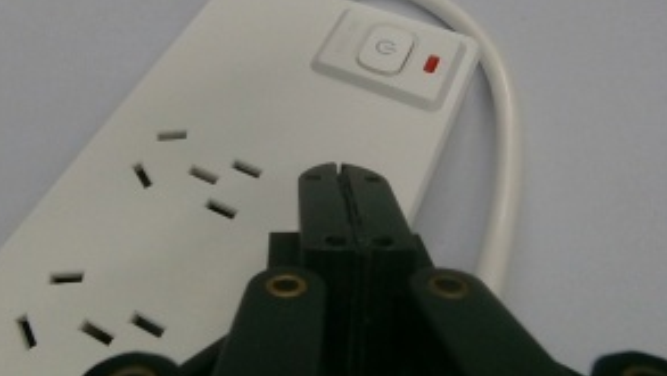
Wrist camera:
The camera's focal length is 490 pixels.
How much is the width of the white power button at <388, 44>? 0.013 m.
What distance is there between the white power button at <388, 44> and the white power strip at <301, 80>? 0.028 m.
